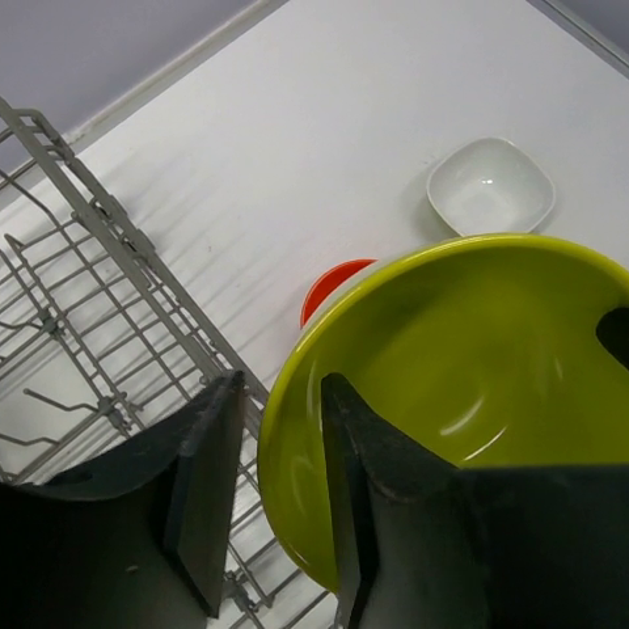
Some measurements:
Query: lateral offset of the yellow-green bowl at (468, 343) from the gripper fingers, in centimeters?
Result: 6.2cm right
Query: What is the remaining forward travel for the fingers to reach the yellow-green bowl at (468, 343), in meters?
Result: approximately 0.019m
